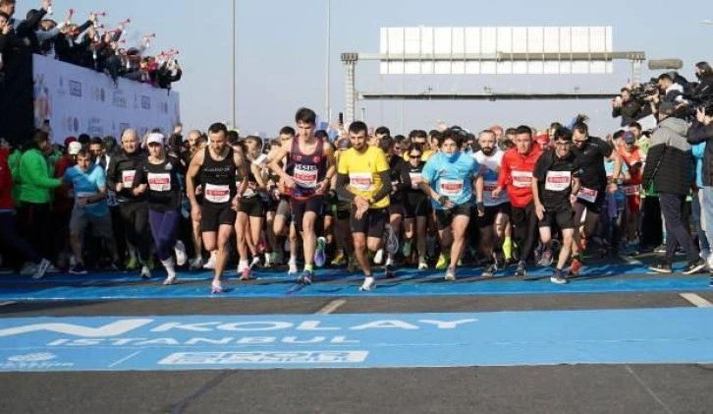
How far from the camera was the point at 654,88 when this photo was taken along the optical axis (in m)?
18.1

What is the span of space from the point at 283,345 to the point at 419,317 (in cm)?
193

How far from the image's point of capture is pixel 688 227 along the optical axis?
586 inches

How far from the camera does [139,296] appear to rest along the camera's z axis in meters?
12.1

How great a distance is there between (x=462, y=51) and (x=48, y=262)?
108 ft

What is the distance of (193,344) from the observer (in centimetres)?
826

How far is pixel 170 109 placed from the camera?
24.0m

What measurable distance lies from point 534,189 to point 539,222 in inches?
21.0

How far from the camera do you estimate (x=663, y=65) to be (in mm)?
29406

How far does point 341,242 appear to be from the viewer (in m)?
15.1

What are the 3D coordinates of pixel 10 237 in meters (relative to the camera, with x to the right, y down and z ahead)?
(-4.63, 0.41, 14.07)

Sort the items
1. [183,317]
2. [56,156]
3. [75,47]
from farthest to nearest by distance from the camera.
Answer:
[75,47]
[56,156]
[183,317]

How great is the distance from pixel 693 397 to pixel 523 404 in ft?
3.18

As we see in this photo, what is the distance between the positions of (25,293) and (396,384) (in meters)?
7.43

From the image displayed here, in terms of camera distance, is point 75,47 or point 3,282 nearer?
point 3,282

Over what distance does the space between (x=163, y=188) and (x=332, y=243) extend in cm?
336

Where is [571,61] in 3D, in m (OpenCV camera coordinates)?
(9.33, -6.32, 45.75)

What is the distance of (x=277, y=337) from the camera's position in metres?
8.58

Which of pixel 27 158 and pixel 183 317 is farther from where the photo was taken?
pixel 27 158

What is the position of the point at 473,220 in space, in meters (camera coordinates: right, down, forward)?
(1.66, 0.19, 14.88)

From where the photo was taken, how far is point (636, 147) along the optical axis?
17.4 m

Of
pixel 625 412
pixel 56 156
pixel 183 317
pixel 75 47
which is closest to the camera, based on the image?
pixel 625 412

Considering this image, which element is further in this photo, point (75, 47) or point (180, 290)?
point (75, 47)
